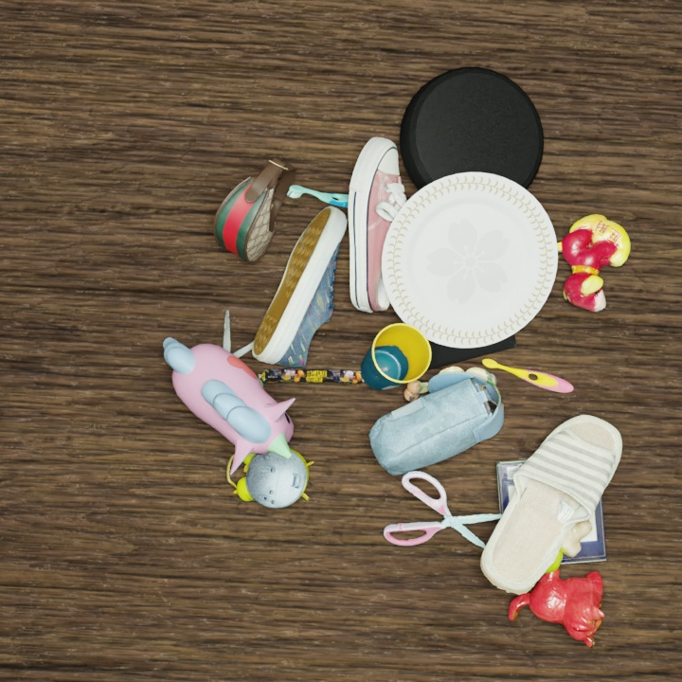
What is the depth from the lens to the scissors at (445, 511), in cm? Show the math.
Edge pixels: (404, 474), (496, 520)
True span across the line of sight ≈ 14.0 cm
Span in pixels = √((496 - 404)² + (520 - 474)²) = 103 px
Focal length ≈ 870 px
Distance = focal length × true span / span in pixels = 870 × 14.0 / 103 = 118.3 cm
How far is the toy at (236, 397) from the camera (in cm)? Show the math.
Edge pixels: (166, 337), (244, 459)
True span across the line of sight ≈ 18.7 cm
Span in pixels = √((244 - 166)² + (459 - 337)²) = 145 px
Distance = focal length × true span / span in pixels = 870 × 18.7 / 145 = 112.2 cm
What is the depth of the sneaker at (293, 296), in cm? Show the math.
Edge pixels: (338, 208), (270, 364)
True span across the line of sight ≈ 23.4 cm
Span in pixels = √((338 - 270)² + (364 - 208)²) = 170 px
Distance = focal length × true span / span in pixels = 870 × 23.4 / 170 = 119.8 cm
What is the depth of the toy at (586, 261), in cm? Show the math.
Edge pixels: (594, 213), (594, 312)
True span across the line of sight ≈ 13.7 cm
Span in pixels = 312 - 213 = 99 px
Distance = focal length × true span / span in pixels = 870 × 13.7 / 99 = 120.4 cm
